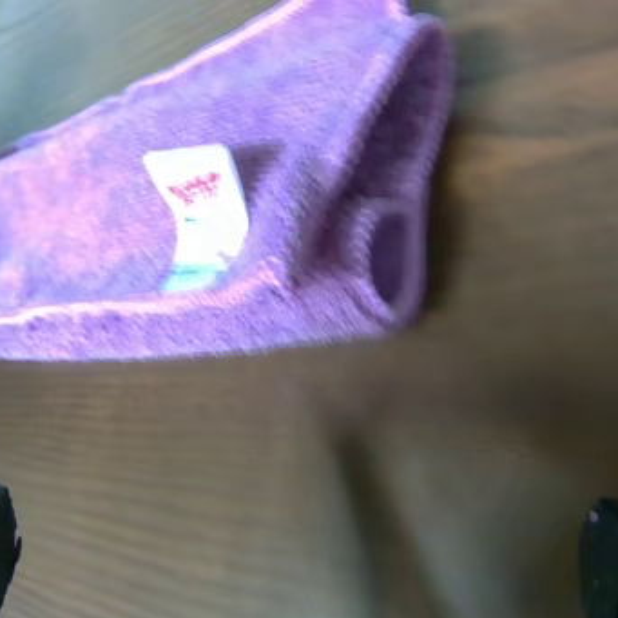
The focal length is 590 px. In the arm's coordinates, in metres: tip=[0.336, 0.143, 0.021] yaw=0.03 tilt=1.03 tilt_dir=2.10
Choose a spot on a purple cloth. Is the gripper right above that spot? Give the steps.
Purple cloth: at (316, 91)
Where the gripper would land: (399, 549)
Offset right in the image ≈ -0.002 m
Offset up in the image ≈ 0.102 m
Image right, in the arm's axes = (cos(yaw), sin(yaw)) = (cos(0.03), sin(0.03)) = (1.000, 0.030)
Image up, in the arm's axes = (-sin(yaw), cos(yaw)) = (-0.030, 1.000)
Move = offset right × image right + offset up × image up = -0.002 × (1.000, 0.030) + 0.102 × (-0.030, 1.000) = (-0.005, 0.102) m
Goal = tip + move = (0.336, 0.143) + (-0.005, 0.102) = (0.331, 0.245) m
Length of the move = √((-0.005)² + 0.102²) = 0.102 m
Lined up (within 0.02 m)? 0.102 ≥ 0.02, so no
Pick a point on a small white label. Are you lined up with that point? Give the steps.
Small white label: at (191, 171)
Where the gripper would land: (399, 549)
Offset right in the image ≈ -0.029 m
Offset up in the image ≈ 0.083 m
Image right, in the arm's axes = (cos(yaw), sin(yaw)) = (cos(0.03), sin(0.03)) = (1.000, 0.030)
Image up, in the arm's axes = (-sin(yaw), cos(yaw)) = (-0.030, 1.000)
Move = offset right × image right + offset up × image up = -0.029 × (1.000, 0.030) + 0.083 × (-0.030, 1.000) = (-0.031, 0.082) m
Goal = tip + move = (0.336, 0.143) + (-0.031, 0.082) = (0.305, 0.225) m
Length of the move = √((-0.031)² + 0.082²) = 0.088 m
Lined up (within 0.02 m)? 0.088 ≥ 0.02, so no
